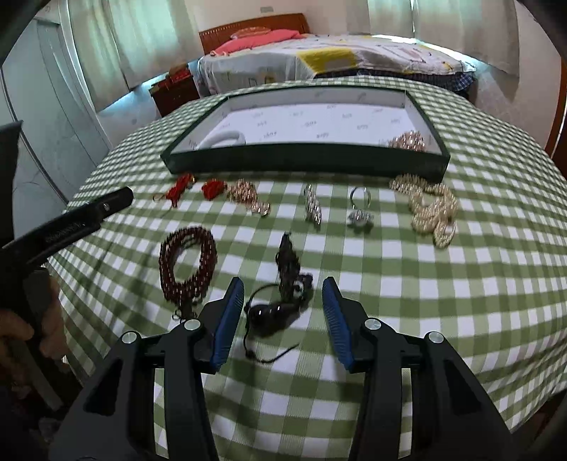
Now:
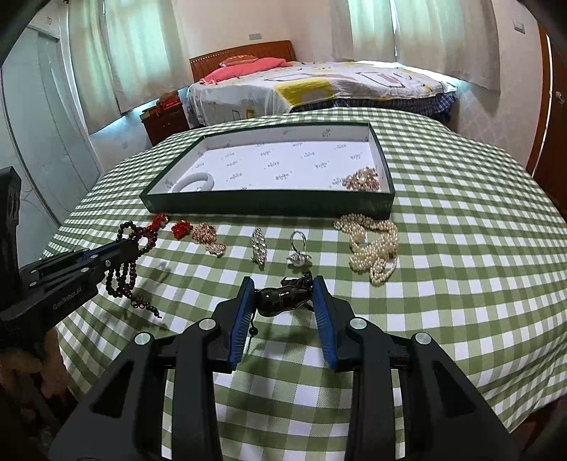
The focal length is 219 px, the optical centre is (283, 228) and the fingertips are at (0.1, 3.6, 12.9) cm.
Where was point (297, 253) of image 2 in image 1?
[358, 211]
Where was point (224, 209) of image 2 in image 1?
[264, 166]
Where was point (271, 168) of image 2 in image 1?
[309, 127]
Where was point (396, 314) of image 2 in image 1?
[461, 279]
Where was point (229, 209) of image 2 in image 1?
[270, 165]
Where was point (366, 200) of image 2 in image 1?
[422, 161]
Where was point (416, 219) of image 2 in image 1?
[464, 187]
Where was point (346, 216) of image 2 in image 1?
[401, 176]
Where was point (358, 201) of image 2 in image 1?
[415, 161]
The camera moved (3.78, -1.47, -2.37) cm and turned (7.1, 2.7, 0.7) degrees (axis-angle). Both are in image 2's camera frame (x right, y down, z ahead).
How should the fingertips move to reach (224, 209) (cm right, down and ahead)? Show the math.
Match in image 1: (264, 166)
Lens distortion: small
Corrected for the turn = (264, 166) rotated by (-7.1, -2.7, -0.7) degrees = (254, 195)
Parallax in x = 254 - 224 = 30 px
Pixels from centre = 254 - 283 = -29 px
Depth = (focal length × move right - pixels from centre × move ahead) / parallax = (219 × 3.78 - (-29) × (-2.37)) / 30 = (827.82 - 68.73) / 30 = 759.09 / 30 = 25.3 cm
Right of the camera ≈ -7.0 cm
Down from the camera ≈ -2.3 cm
Offset = (right, down, depth) - fingertips = (-7.0, -2.3, 25.3) - (0.1, 3.6, 12.9) = (-7.1, -5.9, 12.4) cm
Would the fingertips close on that exact spot? no
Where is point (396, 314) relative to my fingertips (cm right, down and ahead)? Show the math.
Match in image 1: (461, 279)
Lens distortion: too large to triangulate
Estimated depth ≈ 14.0 cm
Right of the camera ≈ 8.5 cm
Down from the camera ≈ 6.4 cm
Offset = (right, down, depth) - fingertips = (8.5, 6.4, 14.0) - (0.1, 3.6, 12.9) = (8.4, 2.8, 1.1) cm
Would the fingertips close on that exact spot? no
